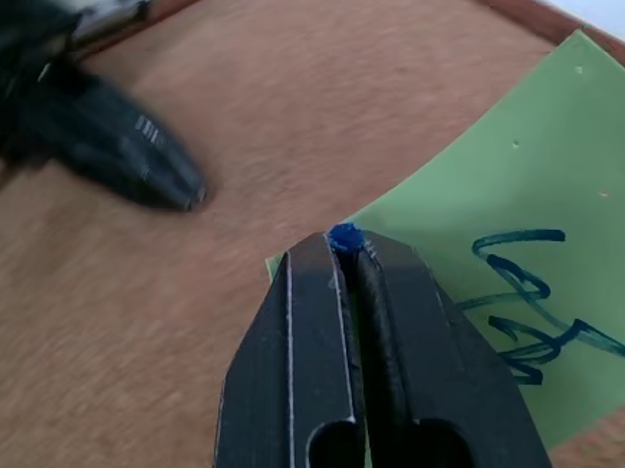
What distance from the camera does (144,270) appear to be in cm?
19.8

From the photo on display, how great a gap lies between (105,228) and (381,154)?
0.107 meters

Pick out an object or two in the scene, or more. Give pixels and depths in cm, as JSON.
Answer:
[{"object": "blue-headed pushpin", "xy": [345, 239], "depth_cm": 9.4}, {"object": "flimsy square light-green sticky note", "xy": [535, 282], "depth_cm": 9.7}]

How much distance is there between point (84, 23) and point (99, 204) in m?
0.073

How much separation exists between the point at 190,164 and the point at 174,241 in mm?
29

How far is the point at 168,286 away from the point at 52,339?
4.2 centimetres

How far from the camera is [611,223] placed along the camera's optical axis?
0.093m

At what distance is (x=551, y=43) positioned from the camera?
0.236 meters

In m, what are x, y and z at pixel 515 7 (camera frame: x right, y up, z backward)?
(0.091, 0.101, -0.250)

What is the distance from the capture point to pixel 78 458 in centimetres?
16.3

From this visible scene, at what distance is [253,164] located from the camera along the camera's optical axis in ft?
0.722

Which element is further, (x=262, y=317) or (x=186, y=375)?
(x=186, y=375)

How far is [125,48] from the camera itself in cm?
27.6

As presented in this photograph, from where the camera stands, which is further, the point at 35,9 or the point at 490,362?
the point at 35,9

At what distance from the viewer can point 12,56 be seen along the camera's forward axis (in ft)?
0.589

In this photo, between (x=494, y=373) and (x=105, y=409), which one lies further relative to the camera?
(x=105, y=409)

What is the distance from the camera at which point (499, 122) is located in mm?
103

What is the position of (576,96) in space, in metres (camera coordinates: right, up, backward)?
(0.046, 0.024, -0.098)
